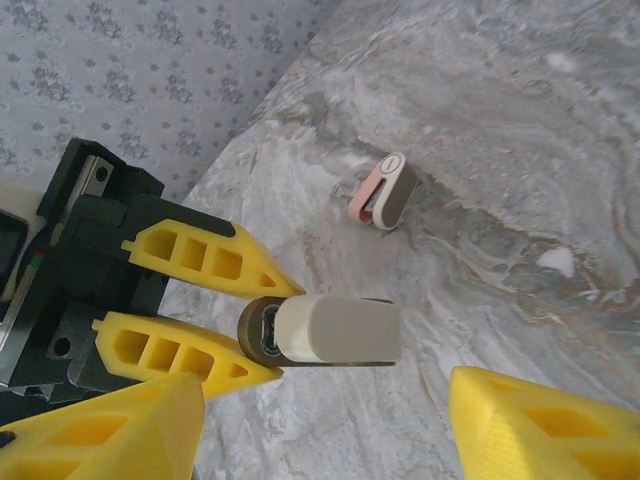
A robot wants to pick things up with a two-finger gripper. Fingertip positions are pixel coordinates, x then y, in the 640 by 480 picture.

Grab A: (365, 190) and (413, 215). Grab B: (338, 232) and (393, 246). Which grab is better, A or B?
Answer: A

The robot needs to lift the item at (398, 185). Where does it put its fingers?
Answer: [[360, 183], [433, 195]]

